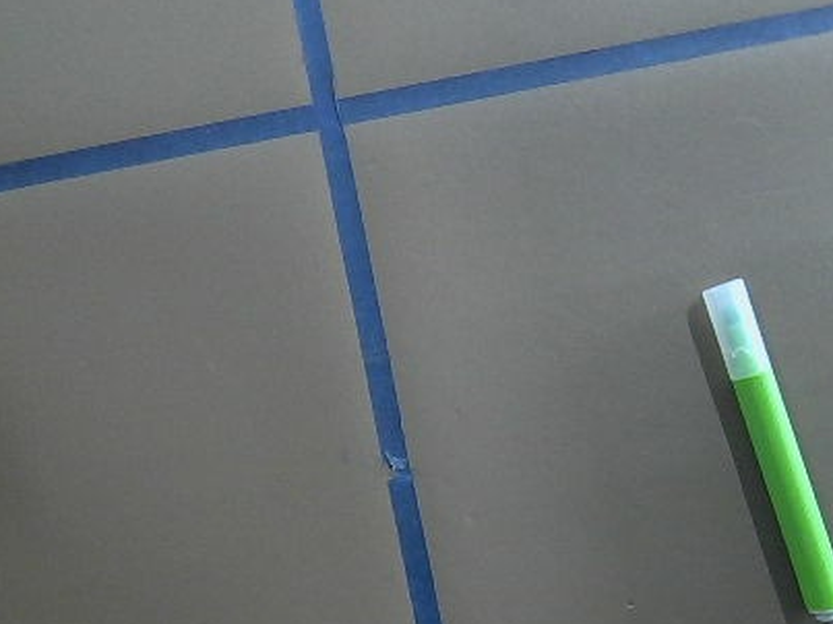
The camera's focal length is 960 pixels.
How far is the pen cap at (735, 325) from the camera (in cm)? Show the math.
Real span ≈ 3.6 cm
Edges: (722, 284), (751, 374)
Span in pixels = √((751 − 722)² + (374 − 284)²) = 95 px
Depth = focal length × real span ÷ span in pixels = 960 × 3.6 ÷ 95 = 36.4 cm
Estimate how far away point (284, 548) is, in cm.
36.4
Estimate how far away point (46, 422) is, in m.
0.36
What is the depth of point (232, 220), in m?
0.36
